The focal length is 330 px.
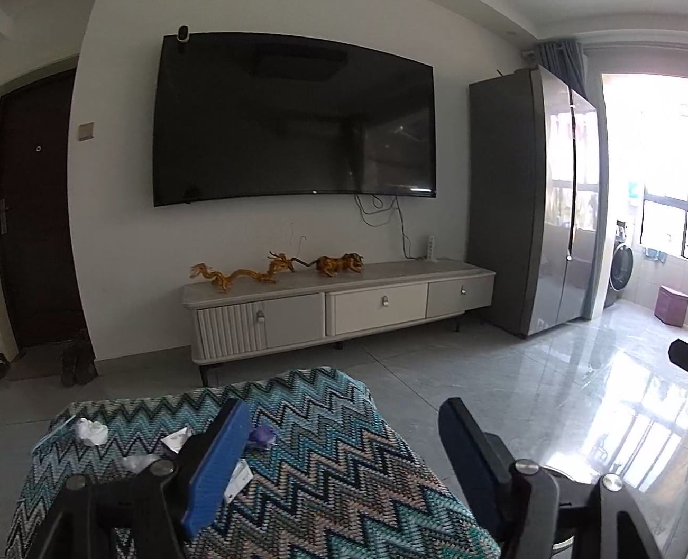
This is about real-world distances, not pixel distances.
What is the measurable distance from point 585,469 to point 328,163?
1.777 metres

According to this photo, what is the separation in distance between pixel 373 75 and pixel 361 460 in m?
1.844

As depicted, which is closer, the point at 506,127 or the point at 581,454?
the point at 581,454

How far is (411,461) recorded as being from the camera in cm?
38.3

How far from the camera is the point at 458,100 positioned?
193.1 cm

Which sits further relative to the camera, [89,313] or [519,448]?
[89,313]

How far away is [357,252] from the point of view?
1.854 m

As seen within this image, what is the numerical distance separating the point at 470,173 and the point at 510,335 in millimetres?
1151

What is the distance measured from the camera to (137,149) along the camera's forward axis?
1227mm

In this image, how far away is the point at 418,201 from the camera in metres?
1.967

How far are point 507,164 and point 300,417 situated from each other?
6.485 feet

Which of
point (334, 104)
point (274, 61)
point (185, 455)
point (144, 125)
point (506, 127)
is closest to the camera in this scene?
point (185, 455)

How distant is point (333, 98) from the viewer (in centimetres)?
152.5

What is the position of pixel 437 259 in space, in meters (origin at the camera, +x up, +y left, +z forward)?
(0.139, -0.623, 2.125)

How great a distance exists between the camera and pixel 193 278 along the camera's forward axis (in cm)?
136.2

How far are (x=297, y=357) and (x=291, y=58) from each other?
157.2 centimetres

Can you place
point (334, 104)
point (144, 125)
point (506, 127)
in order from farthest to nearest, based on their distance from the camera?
1. point (506, 127)
2. point (334, 104)
3. point (144, 125)

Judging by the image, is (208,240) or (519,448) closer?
(519,448)

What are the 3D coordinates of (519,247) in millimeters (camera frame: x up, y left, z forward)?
(225, -1088, 1811)

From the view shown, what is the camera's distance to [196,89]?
1.223 metres

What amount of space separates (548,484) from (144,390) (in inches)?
63.97

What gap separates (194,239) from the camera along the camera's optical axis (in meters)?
1.438

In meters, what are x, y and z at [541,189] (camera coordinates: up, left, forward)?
(0.557, -1.145, 1.598)
